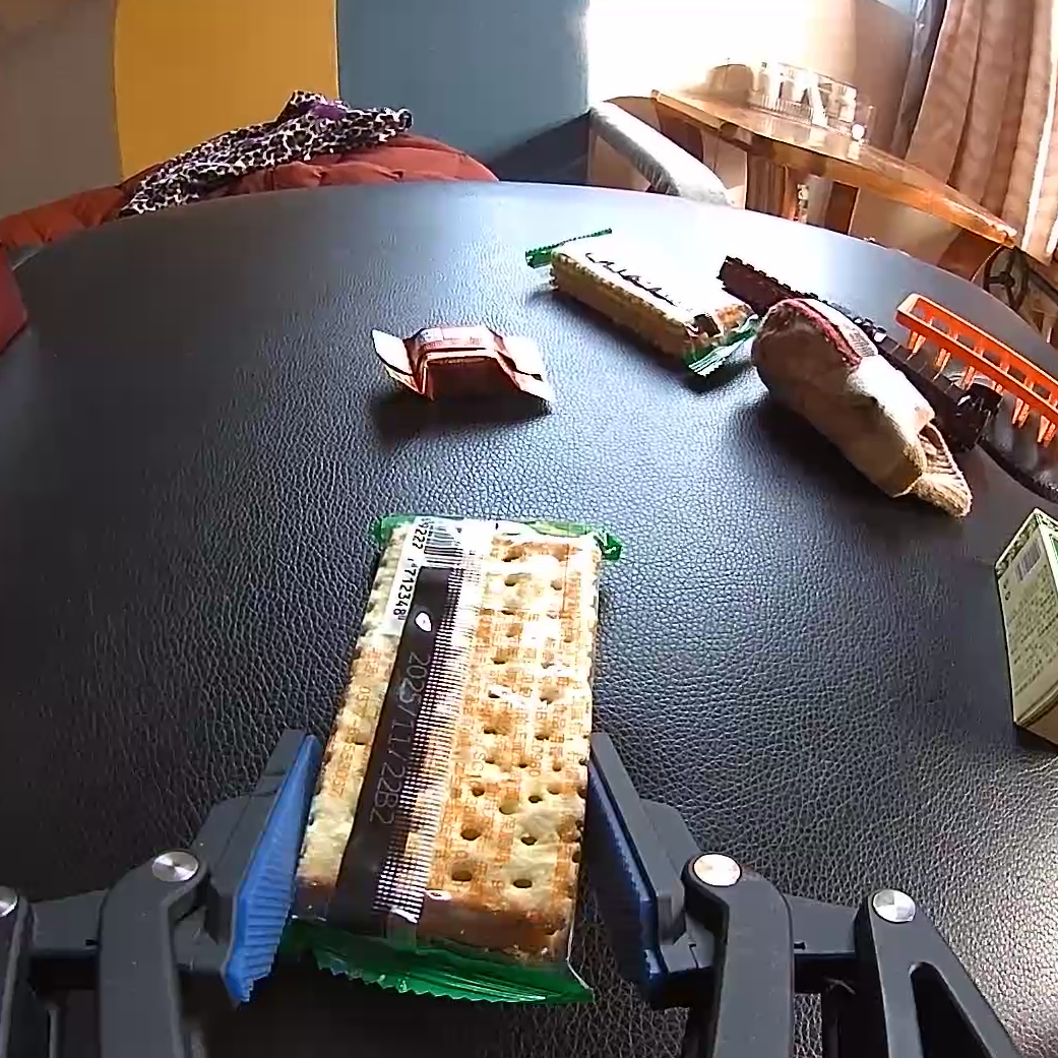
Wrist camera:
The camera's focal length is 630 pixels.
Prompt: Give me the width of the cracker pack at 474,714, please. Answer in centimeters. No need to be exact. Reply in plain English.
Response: 5 centimeters or so.

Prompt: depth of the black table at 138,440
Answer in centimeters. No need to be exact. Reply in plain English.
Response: Somewhere near 20 centimeters.

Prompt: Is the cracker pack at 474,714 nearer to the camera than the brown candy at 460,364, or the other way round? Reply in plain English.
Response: It's the cracker pack.

